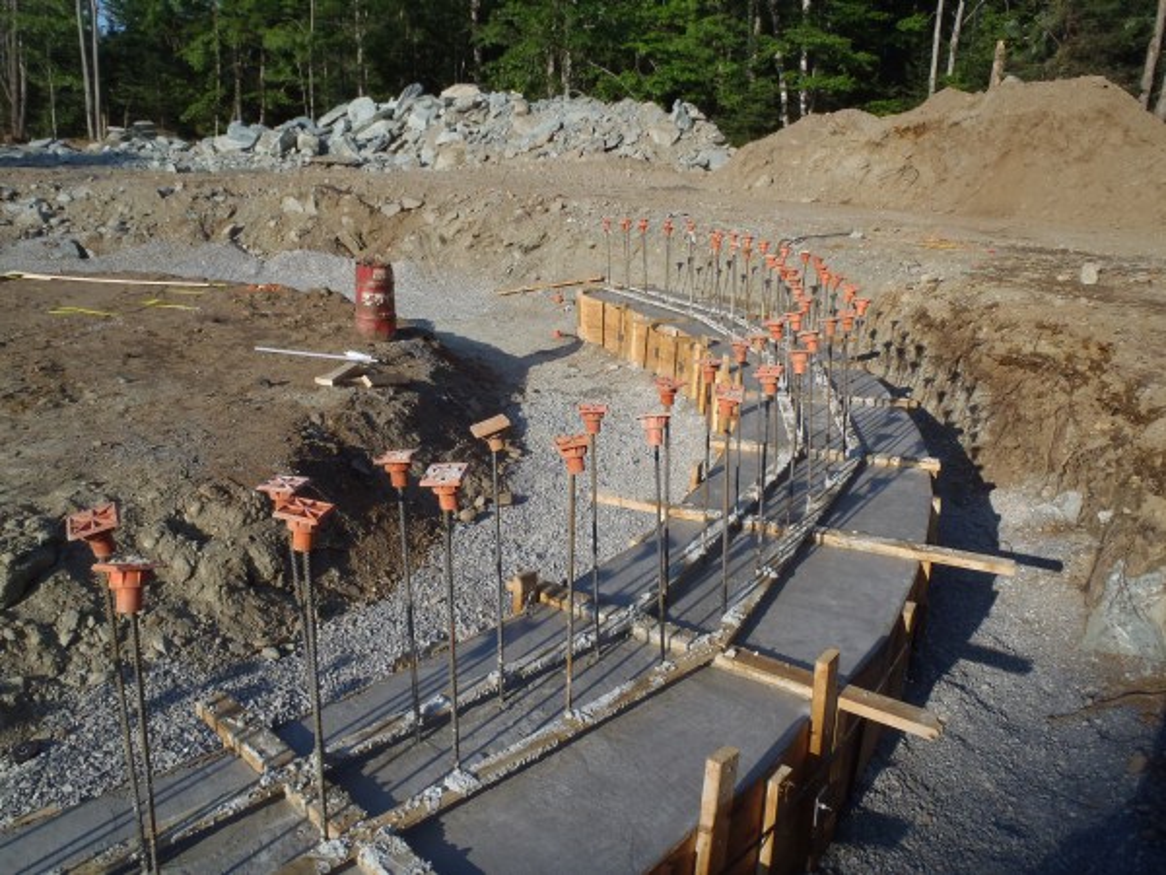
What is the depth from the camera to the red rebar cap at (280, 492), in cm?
301.4
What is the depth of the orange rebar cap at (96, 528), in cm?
270.1
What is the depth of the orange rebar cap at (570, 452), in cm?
382.4
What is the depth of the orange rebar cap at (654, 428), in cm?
439.6
